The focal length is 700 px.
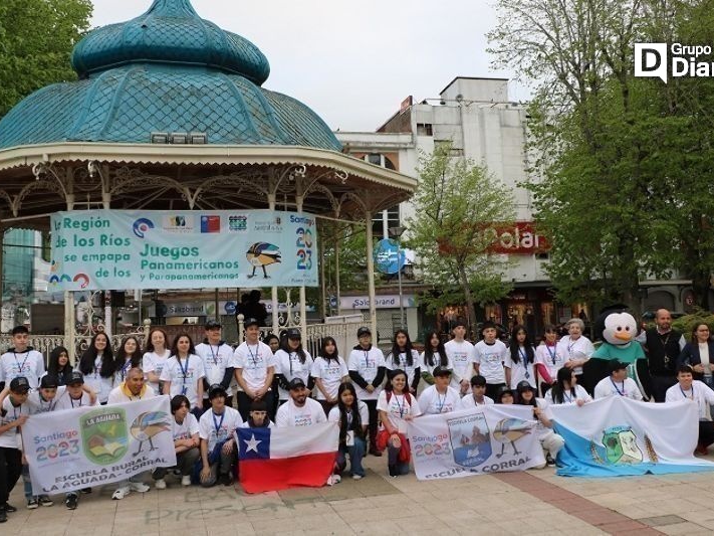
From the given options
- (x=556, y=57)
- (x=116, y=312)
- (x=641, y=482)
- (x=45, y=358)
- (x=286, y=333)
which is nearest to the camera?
(x=641, y=482)

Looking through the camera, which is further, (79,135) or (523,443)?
(79,135)

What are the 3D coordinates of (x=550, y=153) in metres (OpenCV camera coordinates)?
(7.50, -4.43, 27.13)

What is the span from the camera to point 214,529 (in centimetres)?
708

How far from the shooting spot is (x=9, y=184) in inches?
569

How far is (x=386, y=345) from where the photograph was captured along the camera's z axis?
30.4 meters

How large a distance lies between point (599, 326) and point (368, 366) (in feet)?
12.8

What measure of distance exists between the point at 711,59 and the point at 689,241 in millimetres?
5919

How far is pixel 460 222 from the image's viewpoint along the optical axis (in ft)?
109

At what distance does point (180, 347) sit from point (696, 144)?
18.9m

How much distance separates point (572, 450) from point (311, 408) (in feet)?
11.5

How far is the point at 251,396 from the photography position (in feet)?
33.2

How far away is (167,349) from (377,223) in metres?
30.7

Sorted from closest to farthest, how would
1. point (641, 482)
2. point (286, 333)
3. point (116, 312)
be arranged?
point (641, 482)
point (286, 333)
point (116, 312)

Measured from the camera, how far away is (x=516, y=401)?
399 inches

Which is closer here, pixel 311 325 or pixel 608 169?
pixel 311 325

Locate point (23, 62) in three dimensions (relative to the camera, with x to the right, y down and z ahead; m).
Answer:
(-10.16, -6.24, 21.35)

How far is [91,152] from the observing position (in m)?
12.0

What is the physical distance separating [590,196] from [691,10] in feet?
22.4

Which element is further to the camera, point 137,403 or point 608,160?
point 608,160

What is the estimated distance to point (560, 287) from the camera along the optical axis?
28319 millimetres

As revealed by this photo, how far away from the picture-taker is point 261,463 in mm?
8726

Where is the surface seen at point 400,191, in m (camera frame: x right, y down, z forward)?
(0.98, -1.73, 15.91)
